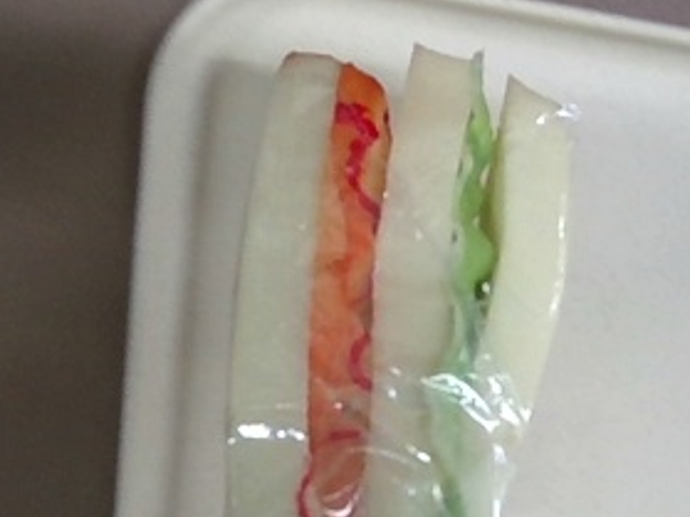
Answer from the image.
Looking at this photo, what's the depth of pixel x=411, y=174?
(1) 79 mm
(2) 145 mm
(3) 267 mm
(2)
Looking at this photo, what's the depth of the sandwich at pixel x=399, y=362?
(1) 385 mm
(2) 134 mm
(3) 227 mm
(2)
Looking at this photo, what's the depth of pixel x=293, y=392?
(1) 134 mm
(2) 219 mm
(1)
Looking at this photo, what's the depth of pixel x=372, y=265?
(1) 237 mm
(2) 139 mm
(2)
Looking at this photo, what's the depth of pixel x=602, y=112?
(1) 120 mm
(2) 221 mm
(2)
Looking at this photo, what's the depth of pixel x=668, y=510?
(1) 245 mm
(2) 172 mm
(1)
